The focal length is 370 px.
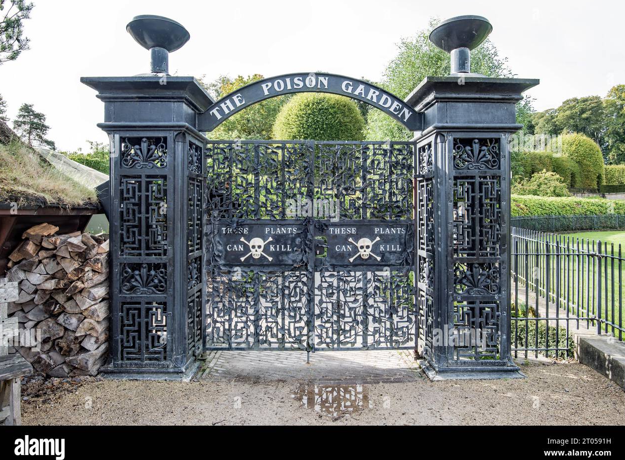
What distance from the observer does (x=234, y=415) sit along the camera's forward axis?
3.59 metres

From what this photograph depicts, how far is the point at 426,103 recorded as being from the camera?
15.0 ft

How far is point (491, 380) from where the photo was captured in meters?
4.29

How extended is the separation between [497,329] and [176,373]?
3755mm

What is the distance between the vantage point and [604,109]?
137 ft

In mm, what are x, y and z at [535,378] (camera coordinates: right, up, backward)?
(2614, -1738, -4356)

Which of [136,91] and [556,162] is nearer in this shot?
[136,91]

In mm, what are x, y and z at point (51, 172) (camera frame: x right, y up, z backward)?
(-3298, 719, -4717)

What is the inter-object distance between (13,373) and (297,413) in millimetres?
2455

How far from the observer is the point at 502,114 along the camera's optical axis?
4389mm

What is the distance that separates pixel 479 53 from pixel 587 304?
10831 mm

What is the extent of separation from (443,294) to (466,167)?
4.92ft

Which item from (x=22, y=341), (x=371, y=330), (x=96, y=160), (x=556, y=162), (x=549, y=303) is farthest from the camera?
(x=556, y=162)

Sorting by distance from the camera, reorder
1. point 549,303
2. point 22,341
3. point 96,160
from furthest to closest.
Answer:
point 96,160, point 549,303, point 22,341

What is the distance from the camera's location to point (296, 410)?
369 centimetres

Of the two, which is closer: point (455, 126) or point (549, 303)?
point (455, 126)

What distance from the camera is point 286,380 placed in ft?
14.5

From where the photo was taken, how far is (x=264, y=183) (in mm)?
4812

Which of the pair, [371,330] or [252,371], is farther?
[371,330]

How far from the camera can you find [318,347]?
479 centimetres

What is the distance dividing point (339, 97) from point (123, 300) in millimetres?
12896

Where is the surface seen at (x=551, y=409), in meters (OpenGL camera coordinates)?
(2.35, -1.77, -3.66)

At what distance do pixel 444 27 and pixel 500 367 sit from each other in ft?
13.3
